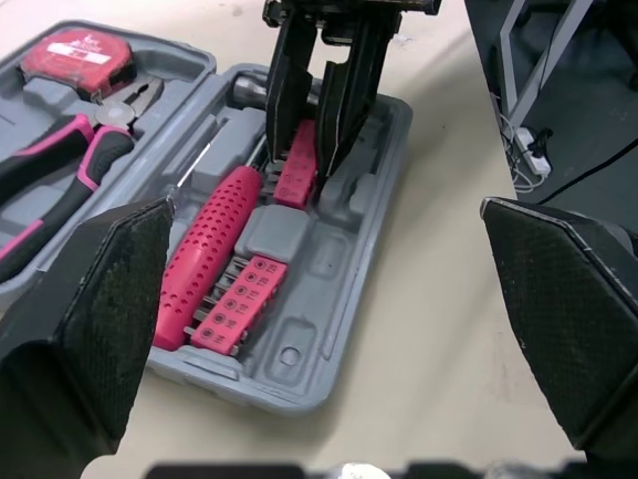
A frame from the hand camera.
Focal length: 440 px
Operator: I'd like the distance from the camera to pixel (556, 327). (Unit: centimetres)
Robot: I'd say 7.2 cm.
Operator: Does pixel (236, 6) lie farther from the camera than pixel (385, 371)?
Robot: yes
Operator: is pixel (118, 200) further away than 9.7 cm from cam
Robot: yes
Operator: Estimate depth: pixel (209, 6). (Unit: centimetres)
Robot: 40.1 cm.
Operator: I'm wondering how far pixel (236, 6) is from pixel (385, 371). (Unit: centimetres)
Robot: Around 37.0 cm.
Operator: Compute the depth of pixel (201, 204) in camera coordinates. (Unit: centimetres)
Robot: Depth: 21.4 cm.
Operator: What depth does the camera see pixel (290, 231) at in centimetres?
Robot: Around 19.9 cm.
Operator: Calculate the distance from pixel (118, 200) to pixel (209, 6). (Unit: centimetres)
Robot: It comes to 28.4 cm.
